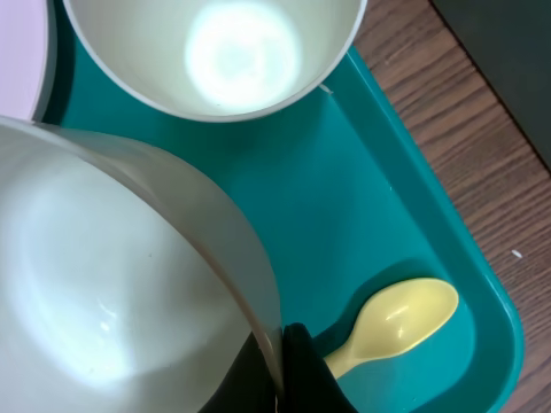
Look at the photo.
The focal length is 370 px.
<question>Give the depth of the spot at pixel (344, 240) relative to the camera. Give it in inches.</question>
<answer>Looks like 7.2 inches.</answer>
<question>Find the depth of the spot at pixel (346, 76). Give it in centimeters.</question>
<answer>I'd estimate 16.8 centimeters.</answer>
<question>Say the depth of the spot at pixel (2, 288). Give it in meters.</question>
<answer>Close to 0.117 meters.</answer>
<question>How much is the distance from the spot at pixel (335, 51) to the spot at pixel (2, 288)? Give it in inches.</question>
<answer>About 4.8 inches, straight-line.</answer>
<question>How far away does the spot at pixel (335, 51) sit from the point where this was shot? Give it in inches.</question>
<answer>Maybe 3.8 inches.</answer>
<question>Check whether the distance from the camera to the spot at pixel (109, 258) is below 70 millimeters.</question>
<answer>no</answer>
